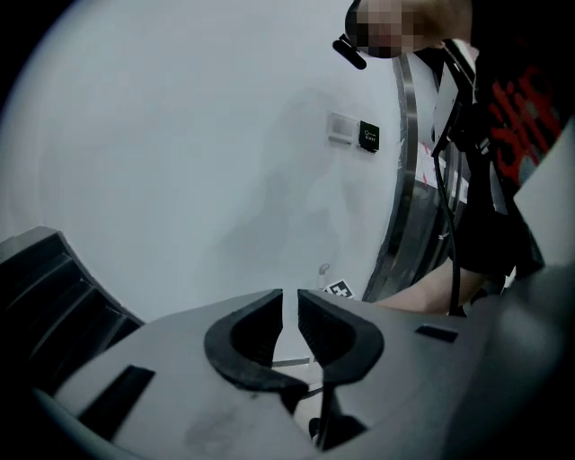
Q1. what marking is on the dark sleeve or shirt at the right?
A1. red lettering or graphic print

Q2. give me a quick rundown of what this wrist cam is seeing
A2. A black two-fingered gripper sits at the bottom centre, with a large pale surface filling most of the view behind it. Two small square fittings, one white and one black, are mounted side by side on that surface. On the right is part of a person in dark clothing with red markings, with a bare forearm lower down.

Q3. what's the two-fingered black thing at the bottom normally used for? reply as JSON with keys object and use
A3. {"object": "gripper", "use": "grasping and holding objects"}

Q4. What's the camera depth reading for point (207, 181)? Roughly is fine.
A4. 33 centimeters

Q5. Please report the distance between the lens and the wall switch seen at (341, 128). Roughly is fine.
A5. 34 centimeters

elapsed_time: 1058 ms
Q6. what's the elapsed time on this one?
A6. 1058 ms

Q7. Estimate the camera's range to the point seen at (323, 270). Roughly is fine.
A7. 48 centimeters

